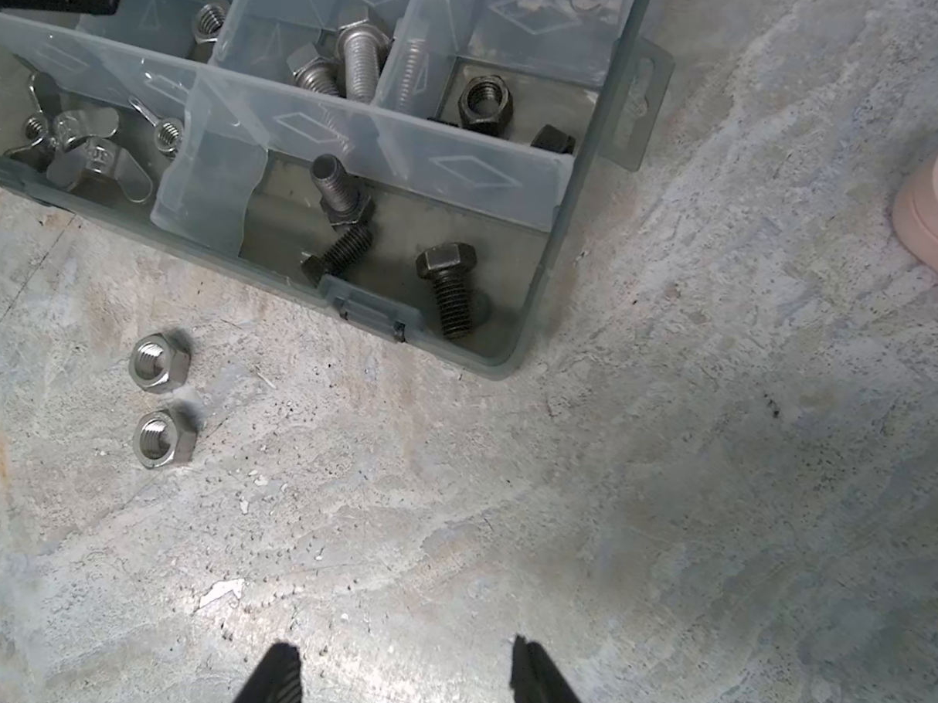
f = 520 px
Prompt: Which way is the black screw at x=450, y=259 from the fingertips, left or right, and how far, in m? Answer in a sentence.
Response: The lateral shift required before the jaws line up with the black screw at x=450, y=259 is 0.022 metres right.

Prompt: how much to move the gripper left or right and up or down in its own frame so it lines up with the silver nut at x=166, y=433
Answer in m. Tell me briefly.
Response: It's 0.105 metres left and 0.045 metres down.

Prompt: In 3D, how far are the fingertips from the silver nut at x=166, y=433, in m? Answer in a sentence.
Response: The gap from the gripper tips to the silver nut at x=166, y=433 is around 0.184 metres.

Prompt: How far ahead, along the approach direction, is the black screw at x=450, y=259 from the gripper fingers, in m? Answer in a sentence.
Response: Only counting the approach direction, the black screw at x=450, y=259 is forward of the fingertip plane by 0.138 metres.

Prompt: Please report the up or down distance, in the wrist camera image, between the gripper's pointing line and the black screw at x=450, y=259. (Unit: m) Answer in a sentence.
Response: In the end effector frame, the vertical misalignment between the approach axis and the black screw at x=450, y=259 is 0.033 metres up.

